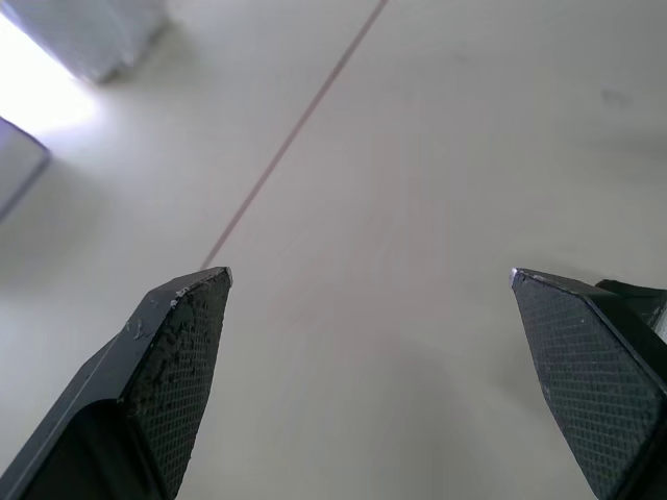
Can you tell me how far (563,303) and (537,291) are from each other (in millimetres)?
12

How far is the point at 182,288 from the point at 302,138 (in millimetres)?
143

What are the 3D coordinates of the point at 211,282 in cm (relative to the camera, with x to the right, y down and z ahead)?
(-2.6, 0.7, 8.7)

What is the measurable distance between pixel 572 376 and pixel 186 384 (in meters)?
0.070

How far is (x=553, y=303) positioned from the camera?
82mm

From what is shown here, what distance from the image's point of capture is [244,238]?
18.3 centimetres

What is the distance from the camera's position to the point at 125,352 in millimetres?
61

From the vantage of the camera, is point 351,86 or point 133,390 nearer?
point 133,390

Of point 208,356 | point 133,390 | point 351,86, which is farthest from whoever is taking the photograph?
point 351,86

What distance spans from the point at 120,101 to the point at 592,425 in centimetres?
29.1

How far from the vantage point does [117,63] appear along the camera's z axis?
277mm

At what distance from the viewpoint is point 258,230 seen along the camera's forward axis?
7.22 inches

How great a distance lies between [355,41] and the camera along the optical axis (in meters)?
0.226

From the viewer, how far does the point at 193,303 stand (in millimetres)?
76

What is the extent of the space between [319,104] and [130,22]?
0.159 meters

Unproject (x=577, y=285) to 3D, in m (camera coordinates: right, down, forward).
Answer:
(0.049, 0.007, 0.081)

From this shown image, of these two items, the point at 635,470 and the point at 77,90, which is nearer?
the point at 635,470

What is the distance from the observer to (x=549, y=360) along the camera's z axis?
0.274 feet

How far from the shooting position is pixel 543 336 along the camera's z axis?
0.087m

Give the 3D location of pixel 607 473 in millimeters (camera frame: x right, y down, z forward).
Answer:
(44, 36, 66)

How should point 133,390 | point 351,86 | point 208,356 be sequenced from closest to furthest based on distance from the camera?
point 133,390, point 208,356, point 351,86

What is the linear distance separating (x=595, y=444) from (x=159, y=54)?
1.009 ft
